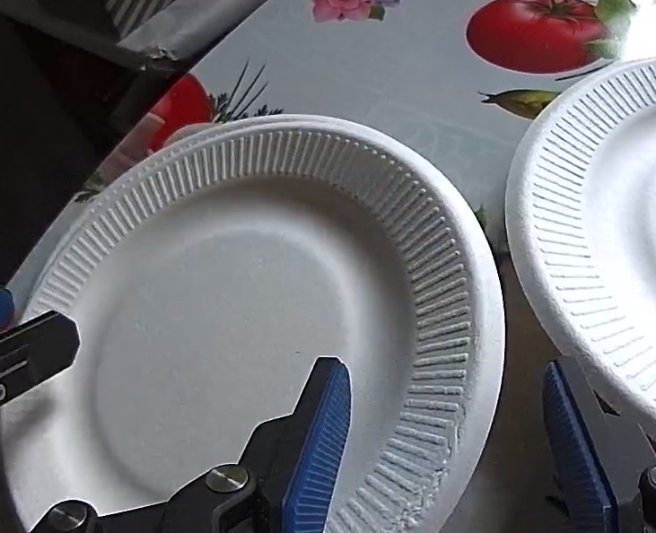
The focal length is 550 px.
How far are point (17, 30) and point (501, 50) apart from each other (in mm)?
915

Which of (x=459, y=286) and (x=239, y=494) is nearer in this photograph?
(x=239, y=494)

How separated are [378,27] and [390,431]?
0.198m

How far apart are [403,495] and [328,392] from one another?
1.47 inches

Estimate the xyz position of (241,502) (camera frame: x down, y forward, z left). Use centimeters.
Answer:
(3.6, 7.9, 1.4)

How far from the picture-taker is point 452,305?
14.2 centimetres

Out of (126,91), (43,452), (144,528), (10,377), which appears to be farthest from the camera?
(126,91)

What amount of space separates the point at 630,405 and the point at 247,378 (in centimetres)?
11.0

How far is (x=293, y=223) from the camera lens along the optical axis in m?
0.194

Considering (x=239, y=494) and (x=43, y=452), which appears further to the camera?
(x=43, y=452)

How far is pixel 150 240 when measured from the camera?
0.212m

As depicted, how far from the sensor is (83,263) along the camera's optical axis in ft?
0.690

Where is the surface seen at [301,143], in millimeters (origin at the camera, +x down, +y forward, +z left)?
(-44, 194, 10)

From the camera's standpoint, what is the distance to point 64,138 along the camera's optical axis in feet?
3.145

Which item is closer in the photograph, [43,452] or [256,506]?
[256,506]

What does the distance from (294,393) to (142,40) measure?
0.278 m

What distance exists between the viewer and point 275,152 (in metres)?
0.199

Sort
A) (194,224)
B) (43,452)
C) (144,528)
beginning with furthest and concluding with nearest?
(194,224)
(43,452)
(144,528)

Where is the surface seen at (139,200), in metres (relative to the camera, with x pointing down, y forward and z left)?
(-0.025, 0.215, 0.077)

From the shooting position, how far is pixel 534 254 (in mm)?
139

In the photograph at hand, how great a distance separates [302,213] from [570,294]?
0.317ft

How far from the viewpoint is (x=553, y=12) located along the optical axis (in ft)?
0.740

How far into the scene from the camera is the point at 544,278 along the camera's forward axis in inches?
5.26
